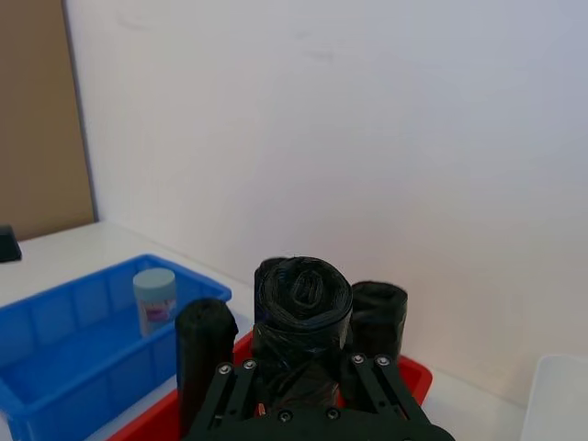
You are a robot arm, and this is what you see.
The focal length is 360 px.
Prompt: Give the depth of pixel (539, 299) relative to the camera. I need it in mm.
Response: approximately 350 mm

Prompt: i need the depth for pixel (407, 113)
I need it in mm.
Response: approximately 377 mm

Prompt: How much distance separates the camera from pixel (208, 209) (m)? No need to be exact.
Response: approximately 0.60 m

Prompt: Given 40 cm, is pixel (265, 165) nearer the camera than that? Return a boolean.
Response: false

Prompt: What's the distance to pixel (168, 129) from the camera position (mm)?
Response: approximately 604 mm

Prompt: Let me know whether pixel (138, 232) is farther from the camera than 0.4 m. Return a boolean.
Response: true

